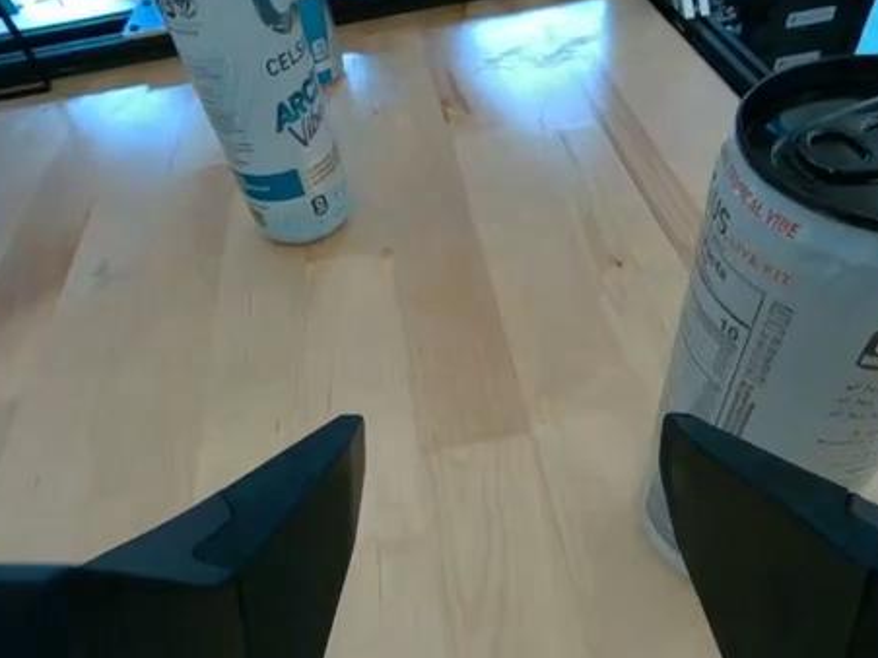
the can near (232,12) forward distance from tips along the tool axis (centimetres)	18.3
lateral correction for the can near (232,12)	left
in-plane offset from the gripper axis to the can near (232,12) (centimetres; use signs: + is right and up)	-9.7, 9.0
